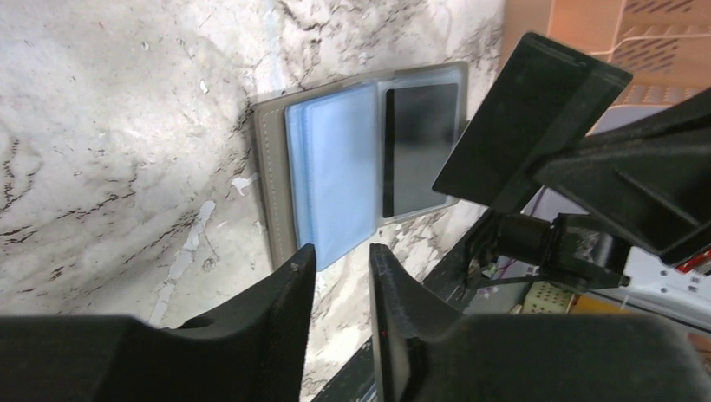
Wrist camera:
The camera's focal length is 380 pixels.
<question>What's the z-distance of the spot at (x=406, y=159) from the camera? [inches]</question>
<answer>Around 9.5 in.</answer>
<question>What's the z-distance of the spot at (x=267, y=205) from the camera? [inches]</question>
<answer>Around 6.9 in.</answer>
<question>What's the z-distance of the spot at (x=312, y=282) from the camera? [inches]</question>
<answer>Around 4.5 in.</answer>
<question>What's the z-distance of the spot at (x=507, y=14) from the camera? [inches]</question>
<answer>Around 13.9 in.</answer>
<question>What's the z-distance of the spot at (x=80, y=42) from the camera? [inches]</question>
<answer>Around 4.4 in.</answer>
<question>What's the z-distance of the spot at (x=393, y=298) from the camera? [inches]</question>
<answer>Around 3.5 in.</answer>
